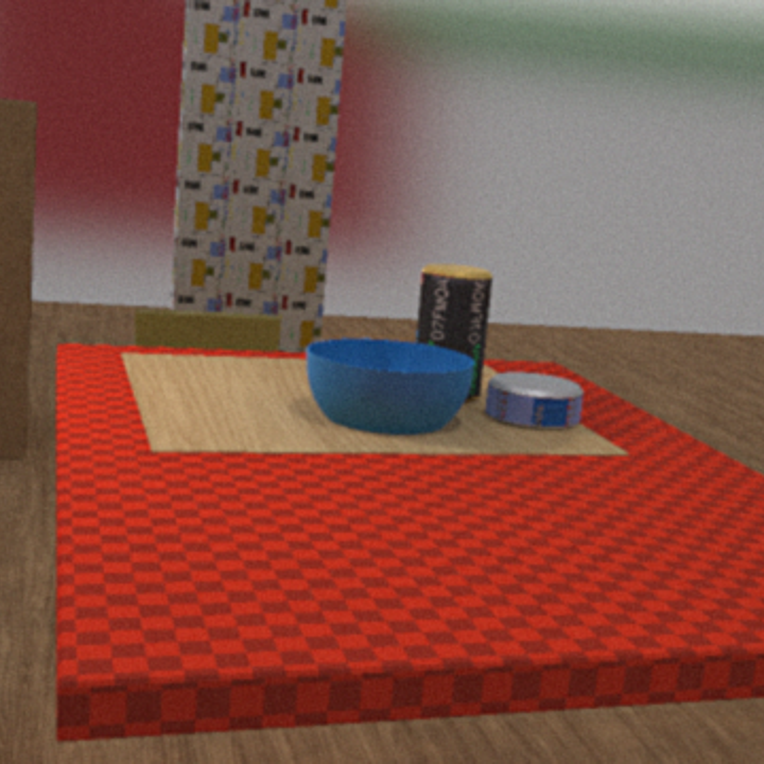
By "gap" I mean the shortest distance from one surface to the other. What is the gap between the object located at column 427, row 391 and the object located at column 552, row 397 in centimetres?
Roughly 2.8 cm.
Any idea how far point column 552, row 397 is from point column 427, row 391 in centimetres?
Roughly 12.9 cm.
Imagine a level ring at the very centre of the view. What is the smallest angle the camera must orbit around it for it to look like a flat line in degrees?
Roughly 12 degrees.
